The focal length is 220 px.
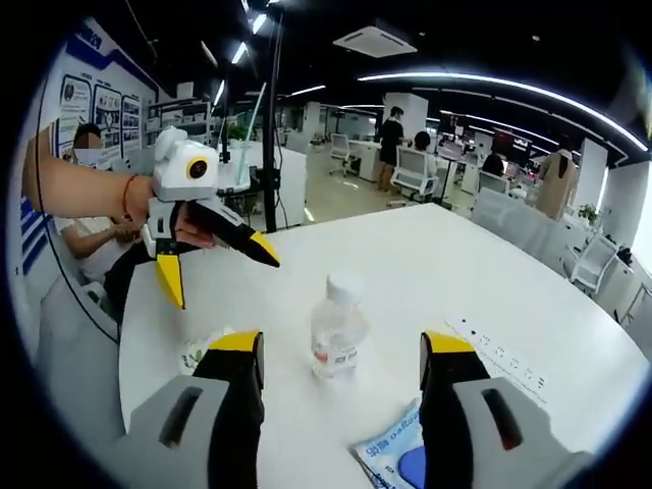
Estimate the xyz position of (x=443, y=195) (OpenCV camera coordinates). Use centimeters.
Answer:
(186.9, -75.3, 342.3)

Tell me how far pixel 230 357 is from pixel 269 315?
0.924 feet

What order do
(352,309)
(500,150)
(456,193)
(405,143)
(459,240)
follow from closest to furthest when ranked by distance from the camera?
(352,309) < (459,240) < (500,150) < (405,143) < (456,193)

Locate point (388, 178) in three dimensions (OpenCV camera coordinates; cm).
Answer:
(87.4, -101.2, 352.9)

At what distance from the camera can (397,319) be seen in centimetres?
35.2

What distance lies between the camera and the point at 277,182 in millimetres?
627

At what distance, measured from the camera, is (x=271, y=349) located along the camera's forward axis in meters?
0.277

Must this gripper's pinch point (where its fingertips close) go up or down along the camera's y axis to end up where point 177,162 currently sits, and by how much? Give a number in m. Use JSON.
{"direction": "up", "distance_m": 0.132}

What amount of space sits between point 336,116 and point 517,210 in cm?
510.0

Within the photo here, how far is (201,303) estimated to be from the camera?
1.073 ft

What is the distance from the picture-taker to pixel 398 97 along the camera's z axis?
439.7 centimetres

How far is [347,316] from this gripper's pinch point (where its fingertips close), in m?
0.050

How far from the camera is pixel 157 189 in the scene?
16.8 cm

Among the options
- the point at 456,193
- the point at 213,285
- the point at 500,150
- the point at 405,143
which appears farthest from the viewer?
the point at 456,193

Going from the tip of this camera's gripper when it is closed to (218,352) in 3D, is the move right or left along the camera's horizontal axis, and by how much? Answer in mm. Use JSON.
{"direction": "left", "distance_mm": 64}

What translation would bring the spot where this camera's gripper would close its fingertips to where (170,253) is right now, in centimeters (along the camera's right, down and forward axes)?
(-15.3, -4.2, 1.4)

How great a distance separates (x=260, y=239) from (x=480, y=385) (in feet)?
0.799

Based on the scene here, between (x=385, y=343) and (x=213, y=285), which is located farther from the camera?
(x=213, y=285)

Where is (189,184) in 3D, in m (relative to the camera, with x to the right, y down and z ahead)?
(-0.161, -0.058, 0.189)

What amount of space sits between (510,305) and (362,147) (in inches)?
171.97

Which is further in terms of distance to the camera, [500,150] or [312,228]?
[500,150]

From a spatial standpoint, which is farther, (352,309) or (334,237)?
(334,237)

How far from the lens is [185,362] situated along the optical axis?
0.181m

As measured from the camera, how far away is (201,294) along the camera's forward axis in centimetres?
34.4

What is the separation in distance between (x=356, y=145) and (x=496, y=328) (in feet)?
15.054

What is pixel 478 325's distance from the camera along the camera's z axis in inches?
13.06

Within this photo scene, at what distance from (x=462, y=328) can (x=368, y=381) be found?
0.690 feet
